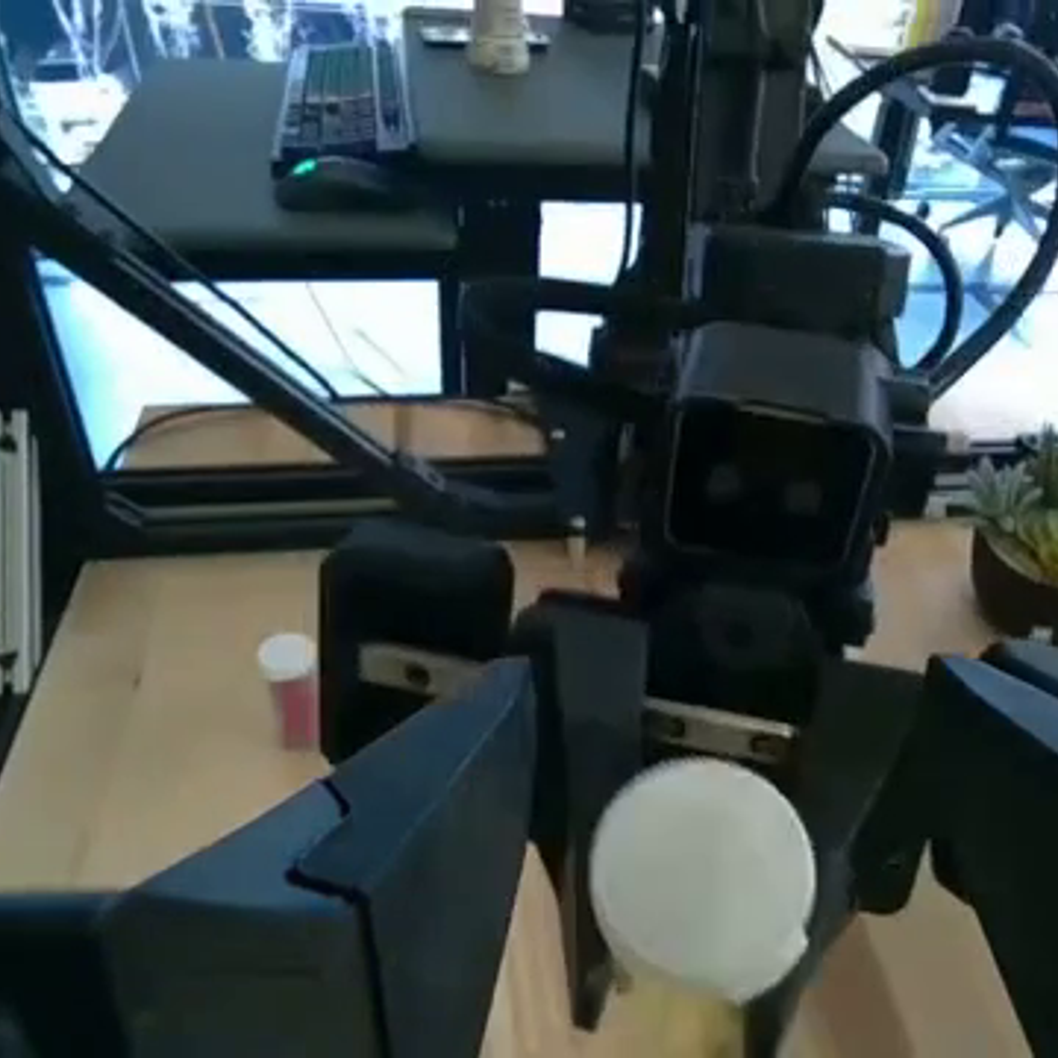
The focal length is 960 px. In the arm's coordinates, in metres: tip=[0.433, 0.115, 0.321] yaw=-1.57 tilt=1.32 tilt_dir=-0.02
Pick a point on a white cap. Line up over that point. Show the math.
White cap: at (703, 868)
Going straight down, the gripper lands at: (734, 756)
Error right in the image ≈ -0.004 m
Error up in the image ≈ -0.012 m
Image right, in the arm's axes = (cos(yaw), sin(yaw)) = (cos(-1.57), sin(-1.57)) = (0.001, -1.000)
Image up, in the arm's axes = (-sin(yaw), cos(yaw)) = (1.000, 0.001)
Move = error right × image right + error up × image up = -0.004 × (0.001, -1.000) + (-0.012) × (1.000, 0.001) = (-0.012, 0.004) m
Target = tip + move = (0.433, 0.115) + (-0.012, 0.004) = (0.421, 0.119) m
Length of the move = √((-0.012)² + 0.004²) = 0.013 m
Lined up before the move (within 0.02 m)? 0.013 < 0.02, so yes
